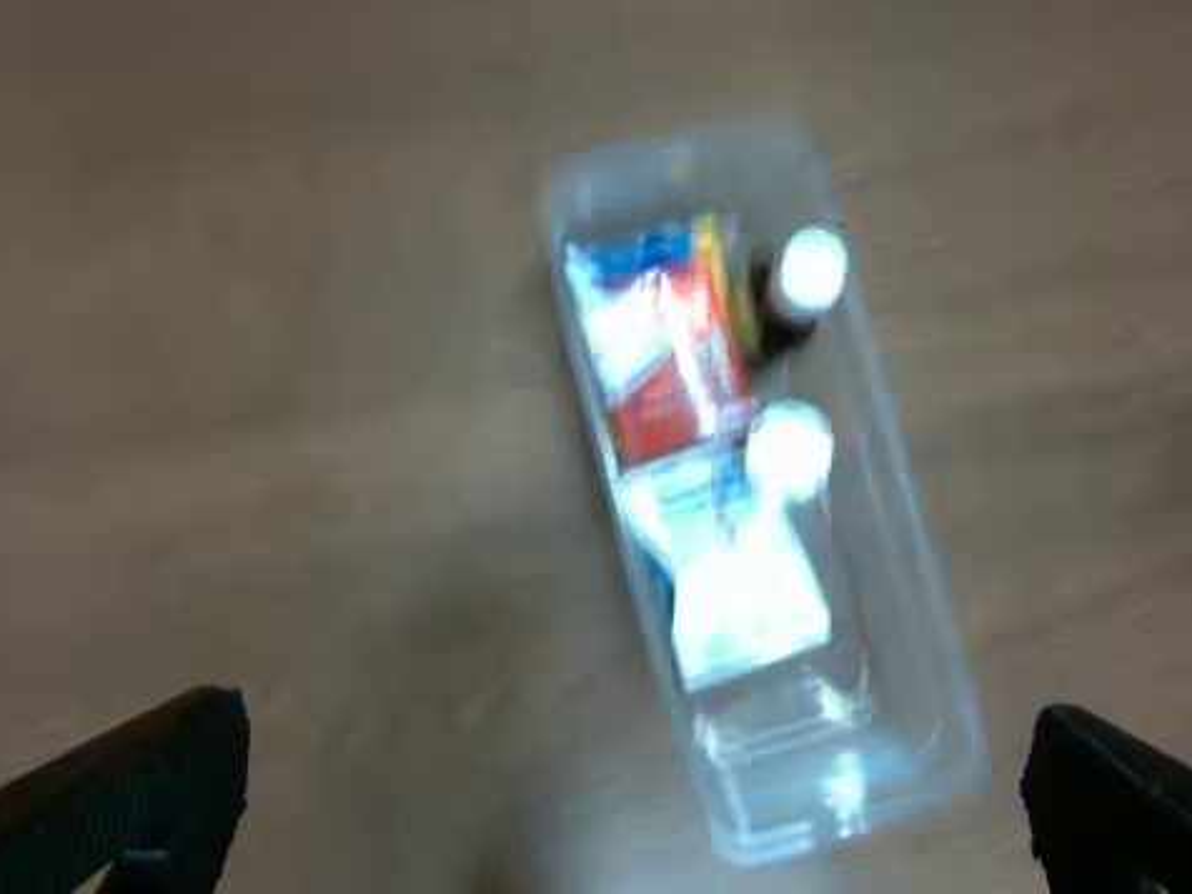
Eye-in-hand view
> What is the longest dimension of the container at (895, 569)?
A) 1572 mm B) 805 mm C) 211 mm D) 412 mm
D
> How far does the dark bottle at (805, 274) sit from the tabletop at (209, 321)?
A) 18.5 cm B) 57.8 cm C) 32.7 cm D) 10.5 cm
C
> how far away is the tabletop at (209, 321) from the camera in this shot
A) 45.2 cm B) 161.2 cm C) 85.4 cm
A
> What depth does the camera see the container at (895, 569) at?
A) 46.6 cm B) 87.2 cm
A
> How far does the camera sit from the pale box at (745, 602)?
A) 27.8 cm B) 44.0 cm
B
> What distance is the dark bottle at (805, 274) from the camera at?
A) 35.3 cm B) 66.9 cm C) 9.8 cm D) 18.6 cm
A
